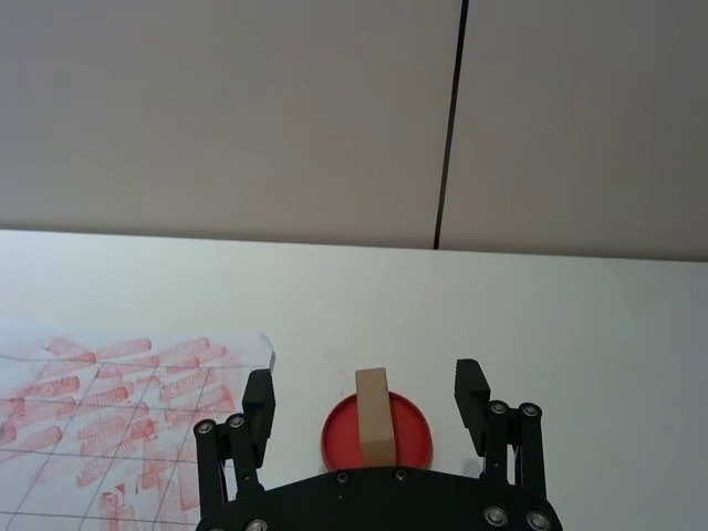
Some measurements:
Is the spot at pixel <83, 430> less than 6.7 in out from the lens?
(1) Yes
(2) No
2
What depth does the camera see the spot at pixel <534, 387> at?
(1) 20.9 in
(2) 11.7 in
2
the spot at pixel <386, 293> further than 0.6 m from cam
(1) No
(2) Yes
1
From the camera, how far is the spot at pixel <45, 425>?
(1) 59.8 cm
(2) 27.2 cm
2
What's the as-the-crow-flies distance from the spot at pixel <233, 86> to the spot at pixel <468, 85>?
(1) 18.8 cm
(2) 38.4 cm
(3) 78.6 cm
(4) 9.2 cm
1
